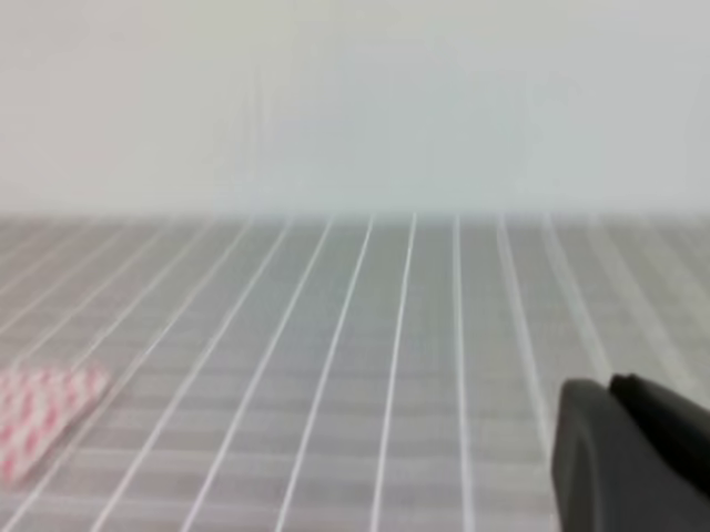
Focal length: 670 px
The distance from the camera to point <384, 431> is 38 cm.
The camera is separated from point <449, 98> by 64 cm.
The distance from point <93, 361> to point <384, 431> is 23 cm.
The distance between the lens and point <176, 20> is 65 cm.
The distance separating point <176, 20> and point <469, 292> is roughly 38 cm.
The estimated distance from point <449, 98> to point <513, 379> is 32 cm.
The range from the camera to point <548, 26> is 59 cm.
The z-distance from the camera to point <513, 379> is 42 cm.
